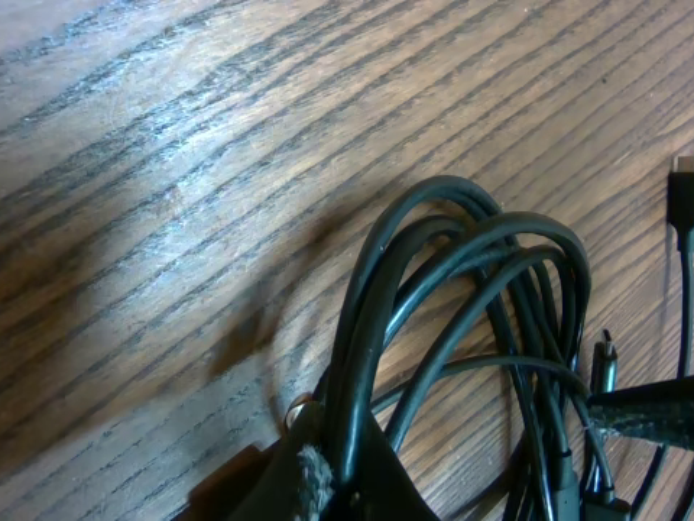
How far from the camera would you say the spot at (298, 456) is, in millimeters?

69 mm.

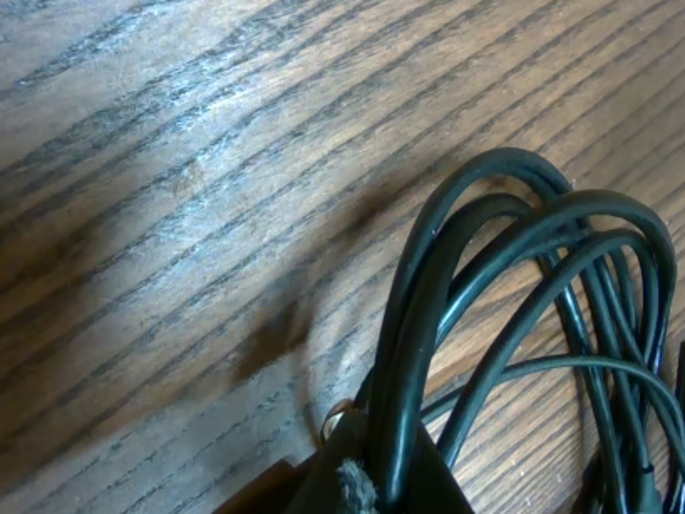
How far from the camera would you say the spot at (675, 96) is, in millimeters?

159 mm.

